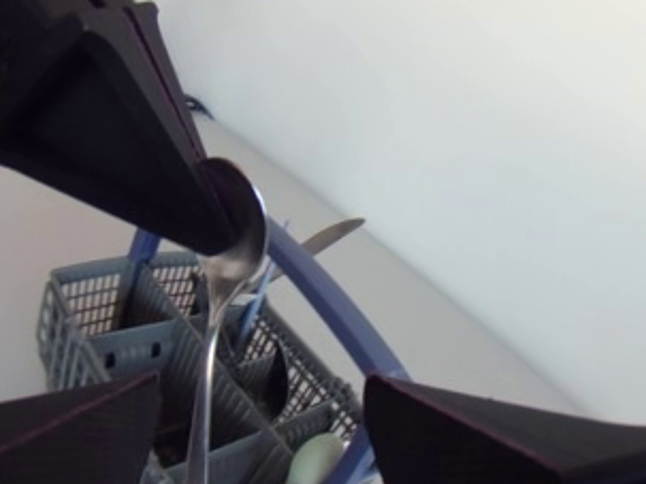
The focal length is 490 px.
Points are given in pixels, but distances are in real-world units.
* **distance between the spot at pixel (x=47, y=35) and the spot at pixel (x=519, y=318):** 77.6 cm
* **the spot at pixel (x=517, y=337) distance from the spot at pixel (x=404, y=88):** 46.0 cm
* **viewer distance to the spot at pixel (x=47, y=35):** 8.3 cm
* **camera range gap the spot at pixel (x=205, y=28) over the spot at pixel (x=519, y=318):** 32.4 cm
* **the spot at pixel (x=252, y=468) z-depth:** 27.3 cm
* **the spot at pixel (x=205, y=28) to the spot at pixel (x=393, y=184) straight line:** 61.4 cm
